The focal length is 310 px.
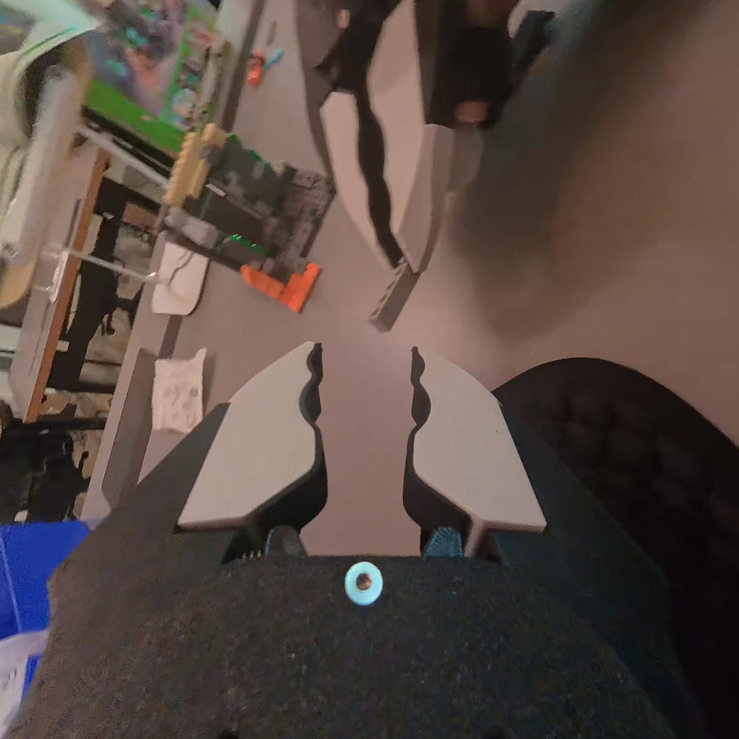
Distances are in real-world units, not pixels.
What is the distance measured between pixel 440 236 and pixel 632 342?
5.27 inches

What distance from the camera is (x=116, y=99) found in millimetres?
444

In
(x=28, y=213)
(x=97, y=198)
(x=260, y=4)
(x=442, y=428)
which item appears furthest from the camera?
(x=97, y=198)

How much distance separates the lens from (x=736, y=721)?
0.10 m

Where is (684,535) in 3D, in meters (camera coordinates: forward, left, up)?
(0.117, -0.119, -0.063)

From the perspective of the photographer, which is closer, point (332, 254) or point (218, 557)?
point (218, 557)

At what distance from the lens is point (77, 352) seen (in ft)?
4.56

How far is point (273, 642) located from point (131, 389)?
621 millimetres

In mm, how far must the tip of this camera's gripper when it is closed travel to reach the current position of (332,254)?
176

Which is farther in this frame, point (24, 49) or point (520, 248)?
point (24, 49)

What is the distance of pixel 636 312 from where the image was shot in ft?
0.50

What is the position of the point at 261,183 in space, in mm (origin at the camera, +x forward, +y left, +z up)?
(325, 113, 195)

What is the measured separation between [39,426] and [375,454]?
200.7 cm

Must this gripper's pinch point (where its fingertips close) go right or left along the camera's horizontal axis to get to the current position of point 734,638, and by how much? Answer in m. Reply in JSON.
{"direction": "right", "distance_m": 0.128}

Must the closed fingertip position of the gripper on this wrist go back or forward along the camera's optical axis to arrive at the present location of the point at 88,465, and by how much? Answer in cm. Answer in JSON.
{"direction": "forward", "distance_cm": 212.0}

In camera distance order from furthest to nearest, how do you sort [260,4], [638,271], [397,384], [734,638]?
[260,4] → [397,384] → [638,271] → [734,638]

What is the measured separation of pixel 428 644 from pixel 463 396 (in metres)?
0.07

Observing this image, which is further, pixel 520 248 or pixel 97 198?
pixel 97 198

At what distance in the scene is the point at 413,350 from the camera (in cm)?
13.2

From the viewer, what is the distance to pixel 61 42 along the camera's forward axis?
30.7cm

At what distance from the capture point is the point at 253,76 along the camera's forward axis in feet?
1.38

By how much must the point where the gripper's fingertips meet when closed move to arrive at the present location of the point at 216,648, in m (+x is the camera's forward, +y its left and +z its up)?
(-0.102, 0.019, -0.047)

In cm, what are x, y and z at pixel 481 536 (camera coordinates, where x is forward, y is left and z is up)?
(6.2, -2.2, -3.4)

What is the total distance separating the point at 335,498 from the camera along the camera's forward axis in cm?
24.1

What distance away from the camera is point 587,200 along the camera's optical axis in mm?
172

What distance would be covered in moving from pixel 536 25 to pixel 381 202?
181mm

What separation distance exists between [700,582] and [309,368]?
0.16 metres
